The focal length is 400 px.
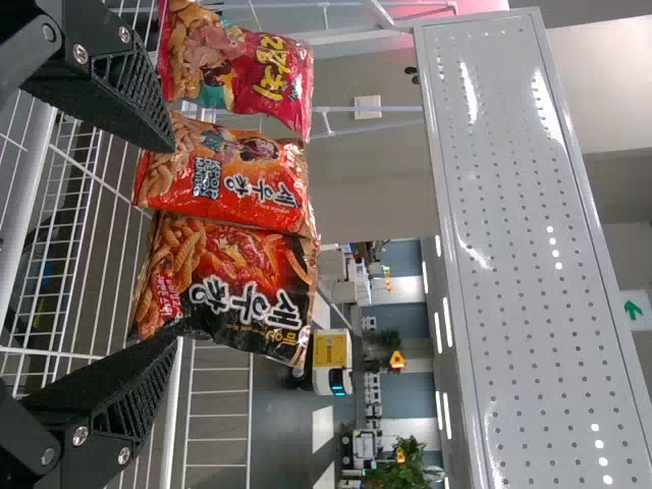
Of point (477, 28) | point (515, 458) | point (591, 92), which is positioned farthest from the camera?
point (591, 92)

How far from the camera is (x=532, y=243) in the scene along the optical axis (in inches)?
19.39

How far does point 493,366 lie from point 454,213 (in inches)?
7.53

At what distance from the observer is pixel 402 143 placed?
1715 mm

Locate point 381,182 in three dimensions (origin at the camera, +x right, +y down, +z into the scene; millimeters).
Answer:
(222, -260, 1756)

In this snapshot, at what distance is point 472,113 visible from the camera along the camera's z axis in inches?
22.12

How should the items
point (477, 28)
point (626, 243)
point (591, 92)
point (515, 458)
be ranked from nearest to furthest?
point (515, 458), point (477, 28), point (591, 92), point (626, 243)

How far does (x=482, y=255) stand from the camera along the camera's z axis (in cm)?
49.5

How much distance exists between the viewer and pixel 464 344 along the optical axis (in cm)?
46.1

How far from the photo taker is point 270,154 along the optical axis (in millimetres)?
521

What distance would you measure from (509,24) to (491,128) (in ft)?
0.626

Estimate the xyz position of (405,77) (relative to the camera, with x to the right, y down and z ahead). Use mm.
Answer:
(344, -751, 1823)

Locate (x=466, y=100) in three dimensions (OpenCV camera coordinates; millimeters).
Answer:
(193, -203, 570)

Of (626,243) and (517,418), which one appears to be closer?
(517,418)

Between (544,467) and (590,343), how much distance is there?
142 millimetres

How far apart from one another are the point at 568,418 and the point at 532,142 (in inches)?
13.48

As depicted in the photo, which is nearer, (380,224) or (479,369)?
(479,369)

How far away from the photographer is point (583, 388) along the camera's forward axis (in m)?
0.430

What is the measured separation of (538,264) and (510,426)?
0.189m

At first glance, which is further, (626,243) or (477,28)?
(626,243)

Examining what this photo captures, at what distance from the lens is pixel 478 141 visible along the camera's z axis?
547 mm

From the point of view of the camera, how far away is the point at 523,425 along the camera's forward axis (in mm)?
427

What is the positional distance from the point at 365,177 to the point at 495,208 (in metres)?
1.233
